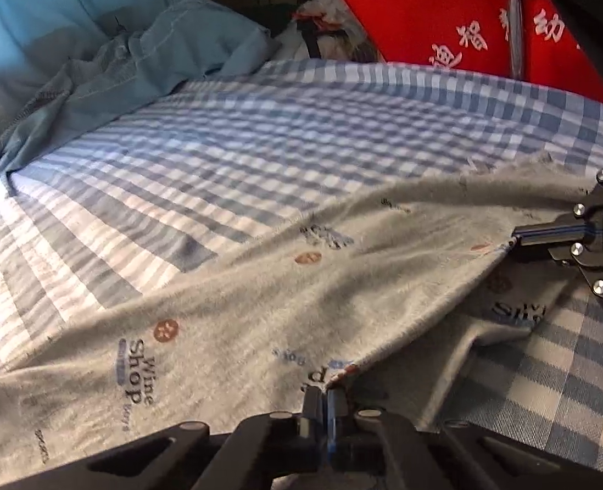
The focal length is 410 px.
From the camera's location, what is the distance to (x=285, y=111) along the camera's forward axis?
566mm

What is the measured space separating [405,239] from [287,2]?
1501 mm

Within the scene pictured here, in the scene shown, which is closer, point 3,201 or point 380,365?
point 380,365

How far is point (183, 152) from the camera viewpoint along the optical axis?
508mm

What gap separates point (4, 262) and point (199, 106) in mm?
444

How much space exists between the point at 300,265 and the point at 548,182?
0.704 feet

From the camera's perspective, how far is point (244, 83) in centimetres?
76.2

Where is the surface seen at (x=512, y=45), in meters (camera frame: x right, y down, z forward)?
(0.286, -0.290, 0.469)

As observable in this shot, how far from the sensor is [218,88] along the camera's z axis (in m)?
0.78

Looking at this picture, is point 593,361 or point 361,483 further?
point 593,361

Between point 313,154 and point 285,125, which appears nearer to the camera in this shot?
point 313,154

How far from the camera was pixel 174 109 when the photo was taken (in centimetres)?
73.0

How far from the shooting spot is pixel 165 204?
1.282ft

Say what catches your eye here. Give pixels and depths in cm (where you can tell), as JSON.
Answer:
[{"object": "crumpled blue cloth", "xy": [136, 64], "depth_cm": 95.4}, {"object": "checked bed sheet", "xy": [207, 163], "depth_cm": 45.7}, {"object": "blue star curtain", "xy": [16, 9]}, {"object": "red bag", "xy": [456, 27], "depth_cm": 49.8}]

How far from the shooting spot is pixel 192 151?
50.2 centimetres

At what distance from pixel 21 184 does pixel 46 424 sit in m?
0.58

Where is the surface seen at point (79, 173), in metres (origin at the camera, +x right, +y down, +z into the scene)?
(-0.329, -0.114, 0.540)

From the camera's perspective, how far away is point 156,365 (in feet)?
0.70
